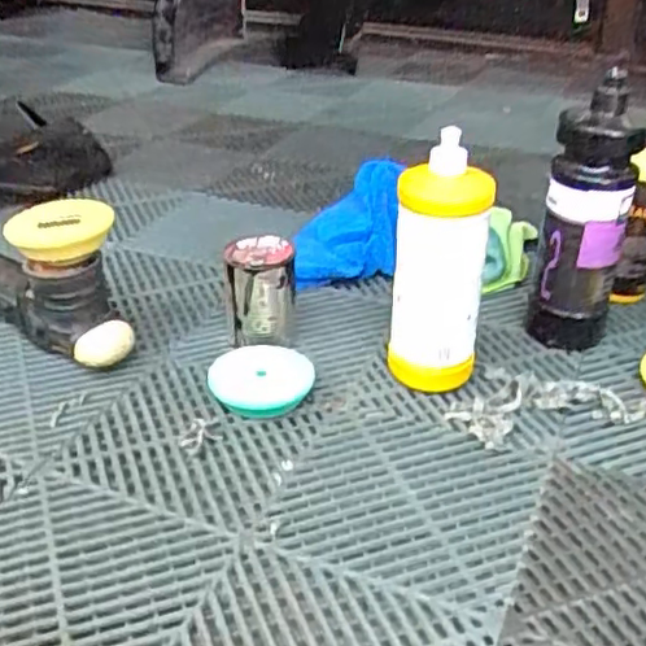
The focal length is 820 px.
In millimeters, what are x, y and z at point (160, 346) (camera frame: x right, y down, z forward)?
(-176, 26, 876)

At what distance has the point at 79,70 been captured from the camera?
197.8 cm

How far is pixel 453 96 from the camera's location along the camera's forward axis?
1727 millimetres

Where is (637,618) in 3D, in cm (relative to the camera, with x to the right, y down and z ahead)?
(21.7, 20.4, 56.7)

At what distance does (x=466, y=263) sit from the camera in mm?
710

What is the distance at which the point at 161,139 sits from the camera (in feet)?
4.557

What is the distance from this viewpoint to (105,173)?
49.05 inches

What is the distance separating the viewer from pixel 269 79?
188.0 centimetres

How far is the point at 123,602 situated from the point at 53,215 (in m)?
0.382

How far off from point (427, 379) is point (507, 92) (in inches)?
44.76

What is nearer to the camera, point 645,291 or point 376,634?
point 376,634

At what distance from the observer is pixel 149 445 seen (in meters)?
0.719

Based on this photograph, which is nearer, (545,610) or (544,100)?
(545,610)

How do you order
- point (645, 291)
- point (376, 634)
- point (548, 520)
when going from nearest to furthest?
point (376, 634)
point (548, 520)
point (645, 291)

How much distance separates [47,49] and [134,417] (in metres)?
1.708

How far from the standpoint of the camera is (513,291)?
950 mm

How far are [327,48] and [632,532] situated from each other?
2.444 metres

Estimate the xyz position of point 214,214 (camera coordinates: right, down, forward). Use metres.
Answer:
(-0.158, -0.158, 1.189)

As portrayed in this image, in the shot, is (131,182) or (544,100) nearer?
(131,182)

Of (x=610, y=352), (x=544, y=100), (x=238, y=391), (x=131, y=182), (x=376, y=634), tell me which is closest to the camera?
(x=376, y=634)

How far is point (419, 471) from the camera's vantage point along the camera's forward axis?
0.693 meters

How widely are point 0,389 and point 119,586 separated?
0.293 meters

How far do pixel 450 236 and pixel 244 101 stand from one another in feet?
4.268
